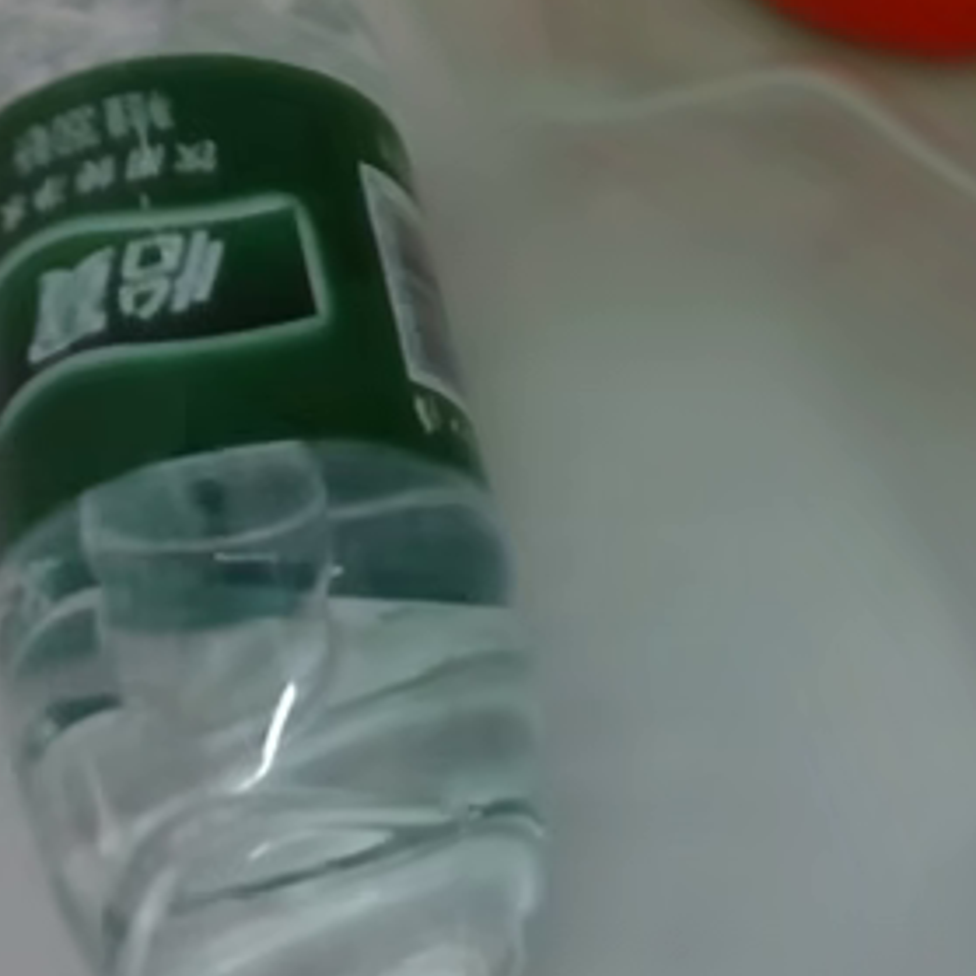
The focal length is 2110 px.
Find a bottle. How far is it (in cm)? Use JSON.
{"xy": [260, 648], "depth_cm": 22.8}
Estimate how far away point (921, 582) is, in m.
0.293
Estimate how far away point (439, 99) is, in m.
0.324
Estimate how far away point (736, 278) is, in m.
0.312
